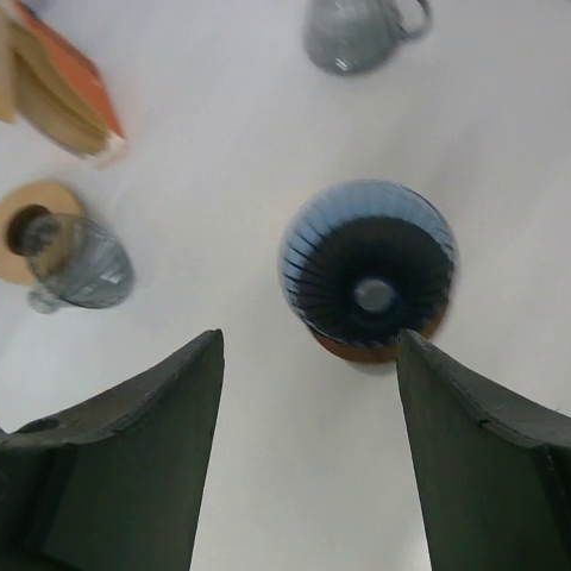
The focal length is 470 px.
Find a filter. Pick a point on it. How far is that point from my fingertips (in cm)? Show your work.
Where the fingertips would meet: pixel (308, 341), depth ≈ 14.9 cm
Filter: pixel (369, 252), depth ≈ 30.5 cm
Forward = object depth − fingertip depth = 30.5 − 14.9 = 15.6 cm
Right of the fingertips ≈ 3.8 cm
Down from the fingertips ≈ -4.0 cm
Total distance = √(forward² + right² + down²) = √(15.6² + 3.8² + (-4.0)²) = 16.5 cm
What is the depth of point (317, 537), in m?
0.395
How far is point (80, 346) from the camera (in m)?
0.487
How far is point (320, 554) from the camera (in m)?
0.391
